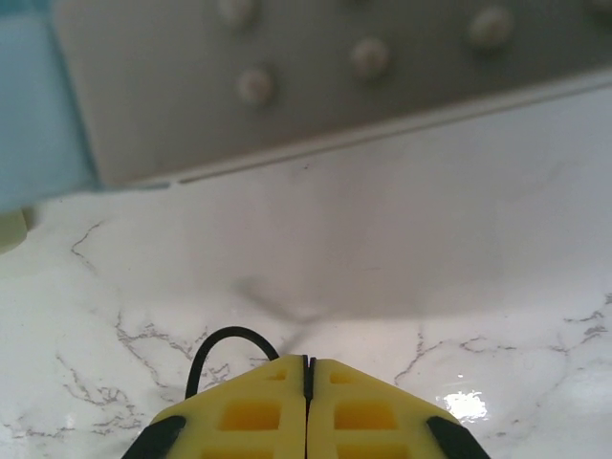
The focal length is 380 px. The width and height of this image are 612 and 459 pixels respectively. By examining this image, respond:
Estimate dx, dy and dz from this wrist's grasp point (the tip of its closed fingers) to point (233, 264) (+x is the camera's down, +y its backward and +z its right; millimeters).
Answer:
(-26, -18, -22)

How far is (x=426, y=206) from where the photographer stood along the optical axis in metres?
0.10

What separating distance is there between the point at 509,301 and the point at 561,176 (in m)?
0.04

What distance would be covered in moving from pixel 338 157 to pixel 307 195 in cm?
1.4

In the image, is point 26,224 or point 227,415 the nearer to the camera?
point 227,415

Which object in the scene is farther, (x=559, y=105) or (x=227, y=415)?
(x=559, y=105)

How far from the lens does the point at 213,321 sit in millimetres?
115

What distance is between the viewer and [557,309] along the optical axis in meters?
0.11

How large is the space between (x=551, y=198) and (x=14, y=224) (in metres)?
0.15

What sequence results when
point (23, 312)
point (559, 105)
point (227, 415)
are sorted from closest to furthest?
point (227, 415)
point (559, 105)
point (23, 312)

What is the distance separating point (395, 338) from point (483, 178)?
52 mm

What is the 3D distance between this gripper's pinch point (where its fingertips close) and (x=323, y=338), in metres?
0.02

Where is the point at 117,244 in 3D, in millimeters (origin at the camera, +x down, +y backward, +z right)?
(4, -113, -57)

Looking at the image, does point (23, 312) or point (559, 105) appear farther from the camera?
point (23, 312)

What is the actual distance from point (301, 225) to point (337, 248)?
1.2 centimetres

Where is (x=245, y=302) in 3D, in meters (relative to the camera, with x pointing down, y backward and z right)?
(0.021, -0.113, -0.018)

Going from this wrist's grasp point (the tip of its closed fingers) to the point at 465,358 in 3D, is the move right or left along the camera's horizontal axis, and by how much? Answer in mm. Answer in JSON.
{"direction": "right", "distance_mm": 47}

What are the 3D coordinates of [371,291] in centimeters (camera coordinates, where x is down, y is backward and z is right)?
(1.7, -11.0, 1.9)

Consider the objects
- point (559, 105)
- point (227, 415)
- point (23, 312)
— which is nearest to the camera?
point (227, 415)

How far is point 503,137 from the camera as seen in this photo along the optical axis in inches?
3.94

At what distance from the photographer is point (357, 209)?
106mm

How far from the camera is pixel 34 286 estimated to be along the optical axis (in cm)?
11.7

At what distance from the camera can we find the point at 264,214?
0.11 meters

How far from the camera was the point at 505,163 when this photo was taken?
0.332ft

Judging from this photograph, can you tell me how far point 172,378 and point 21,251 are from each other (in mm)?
61

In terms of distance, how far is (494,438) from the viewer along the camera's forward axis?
114 mm

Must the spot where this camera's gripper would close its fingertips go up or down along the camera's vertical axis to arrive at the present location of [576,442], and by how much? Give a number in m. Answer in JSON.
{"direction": "down", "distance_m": 0.028}
